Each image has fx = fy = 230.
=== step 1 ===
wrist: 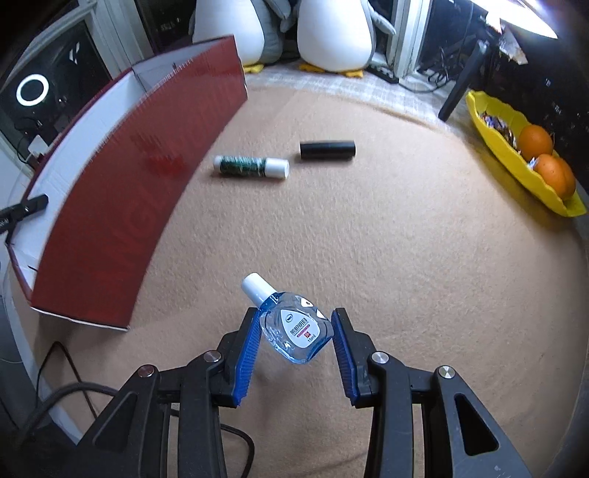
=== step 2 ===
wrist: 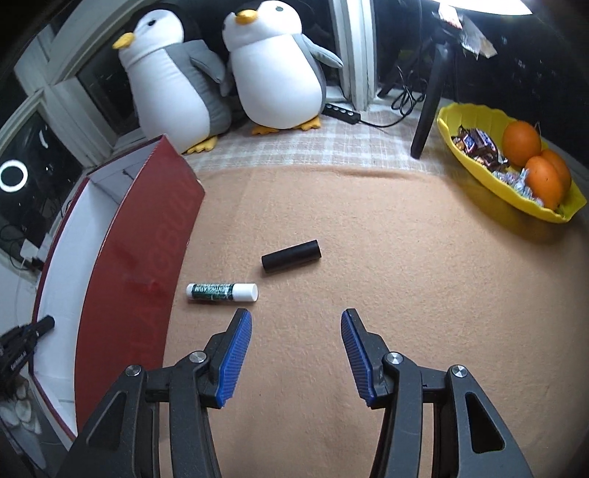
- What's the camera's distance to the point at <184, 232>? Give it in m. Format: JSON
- {"answer_m": 0.234}
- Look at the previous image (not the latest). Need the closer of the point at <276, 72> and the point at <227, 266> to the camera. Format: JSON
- {"answer": "point at <227, 266>"}
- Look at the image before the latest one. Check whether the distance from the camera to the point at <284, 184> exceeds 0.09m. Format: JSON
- {"answer": true}
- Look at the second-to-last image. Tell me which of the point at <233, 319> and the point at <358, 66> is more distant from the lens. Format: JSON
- {"answer": "point at <358, 66>"}
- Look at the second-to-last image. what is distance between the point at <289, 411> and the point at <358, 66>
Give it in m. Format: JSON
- {"answer_m": 0.436}
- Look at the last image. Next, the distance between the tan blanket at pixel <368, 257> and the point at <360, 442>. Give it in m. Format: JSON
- {"answer_m": 0.162}
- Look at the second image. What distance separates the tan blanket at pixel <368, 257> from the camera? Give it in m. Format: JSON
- {"answer_m": 0.197}
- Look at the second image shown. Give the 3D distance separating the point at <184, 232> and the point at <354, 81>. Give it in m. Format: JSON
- {"answer_m": 0.321}
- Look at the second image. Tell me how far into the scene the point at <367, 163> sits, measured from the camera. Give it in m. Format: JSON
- {"answer_m": 0.249}
